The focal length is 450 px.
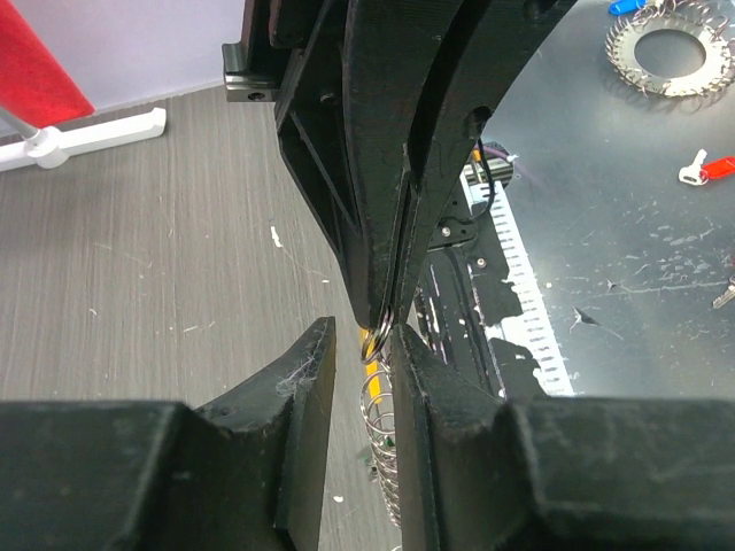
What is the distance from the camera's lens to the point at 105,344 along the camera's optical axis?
0.537 m

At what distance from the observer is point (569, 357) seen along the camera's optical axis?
46.5 centimetres

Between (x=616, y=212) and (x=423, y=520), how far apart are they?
0.535 m

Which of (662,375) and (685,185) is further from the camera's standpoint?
(685,185)

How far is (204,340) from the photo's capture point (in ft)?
1.719

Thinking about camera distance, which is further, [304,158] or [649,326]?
[649,326]

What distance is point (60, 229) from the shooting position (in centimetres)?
61.0

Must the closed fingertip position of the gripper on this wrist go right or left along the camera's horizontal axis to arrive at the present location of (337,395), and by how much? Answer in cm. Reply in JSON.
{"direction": "left", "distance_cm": 3.0}

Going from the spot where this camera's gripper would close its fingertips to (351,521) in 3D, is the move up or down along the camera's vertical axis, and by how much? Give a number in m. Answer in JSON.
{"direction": "down", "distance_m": 0.221}

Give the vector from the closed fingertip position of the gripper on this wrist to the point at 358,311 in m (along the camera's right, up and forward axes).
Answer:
(-0.001, 0.004, 0.015)

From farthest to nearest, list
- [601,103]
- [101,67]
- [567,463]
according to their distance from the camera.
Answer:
[101,67] → [601,103] → [567,463]

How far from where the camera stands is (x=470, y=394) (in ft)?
0.281

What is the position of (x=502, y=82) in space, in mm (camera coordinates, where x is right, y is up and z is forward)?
(34, 50, 113)

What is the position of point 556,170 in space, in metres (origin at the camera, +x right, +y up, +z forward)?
(0.231, 0.131, 0.548)

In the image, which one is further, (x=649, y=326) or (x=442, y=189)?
(x=649, y=326)

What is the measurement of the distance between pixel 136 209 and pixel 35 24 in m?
0.281

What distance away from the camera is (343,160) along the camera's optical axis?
14.5 centimetres

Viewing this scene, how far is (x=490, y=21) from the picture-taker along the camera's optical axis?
0.096m

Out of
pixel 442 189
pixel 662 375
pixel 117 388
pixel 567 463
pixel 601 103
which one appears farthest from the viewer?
pixel 601 103

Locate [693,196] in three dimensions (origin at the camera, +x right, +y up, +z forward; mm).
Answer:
(375, 93, 512)

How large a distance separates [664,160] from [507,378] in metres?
0.331

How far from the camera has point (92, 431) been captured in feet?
0.113

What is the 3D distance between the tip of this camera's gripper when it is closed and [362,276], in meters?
0.017

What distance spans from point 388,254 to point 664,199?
51.0cm

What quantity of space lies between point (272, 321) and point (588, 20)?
605 millimetres

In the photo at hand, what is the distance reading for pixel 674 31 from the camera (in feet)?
1.977

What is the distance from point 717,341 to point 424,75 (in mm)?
500
